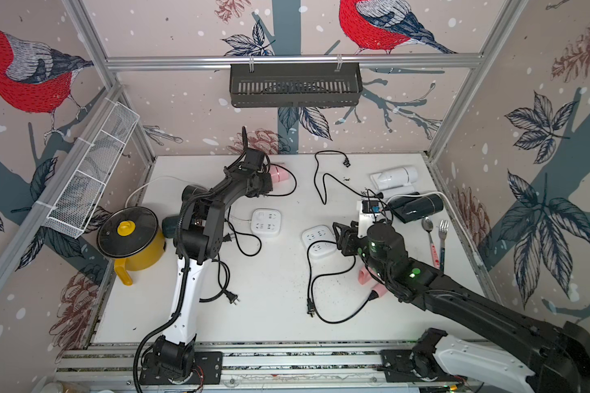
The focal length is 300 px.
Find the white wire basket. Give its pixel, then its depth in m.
(71, 213), 0.732 m
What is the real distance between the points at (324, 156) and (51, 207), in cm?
91.4
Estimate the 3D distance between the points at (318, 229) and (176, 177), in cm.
58.9
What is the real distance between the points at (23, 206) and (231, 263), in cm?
54.5
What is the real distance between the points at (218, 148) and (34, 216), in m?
0.714
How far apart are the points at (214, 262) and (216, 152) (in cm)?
50.8
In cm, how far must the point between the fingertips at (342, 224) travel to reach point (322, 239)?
15.1
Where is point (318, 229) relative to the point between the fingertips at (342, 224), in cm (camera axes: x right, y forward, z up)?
-4.1, 15.8, -4.1
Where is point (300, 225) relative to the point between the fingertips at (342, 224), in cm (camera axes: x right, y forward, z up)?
-9.9, 18.2, -3.1
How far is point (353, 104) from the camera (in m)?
0.923
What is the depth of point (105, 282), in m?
0.948
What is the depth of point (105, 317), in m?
0.834
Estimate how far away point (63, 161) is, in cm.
73.2
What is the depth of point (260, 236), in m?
0.984
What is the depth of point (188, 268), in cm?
63.6
